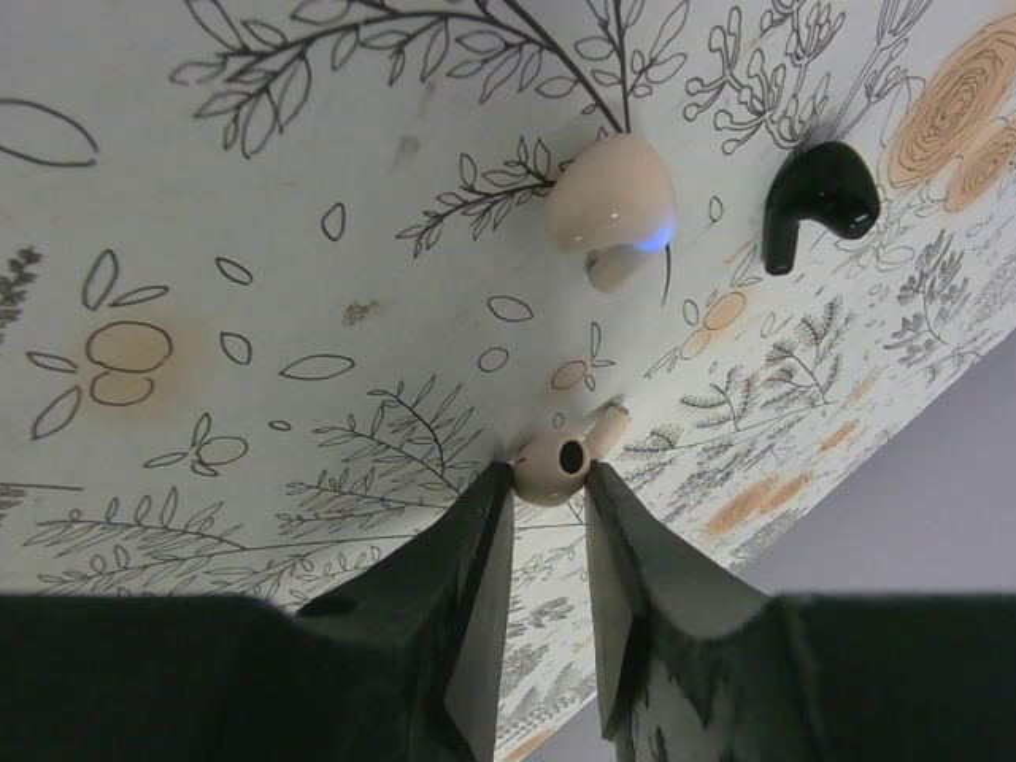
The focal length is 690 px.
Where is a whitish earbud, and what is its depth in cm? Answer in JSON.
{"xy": [611, 197], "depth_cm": 9.0}
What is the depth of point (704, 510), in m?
0.262
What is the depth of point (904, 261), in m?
0.193
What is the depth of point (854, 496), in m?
0.397
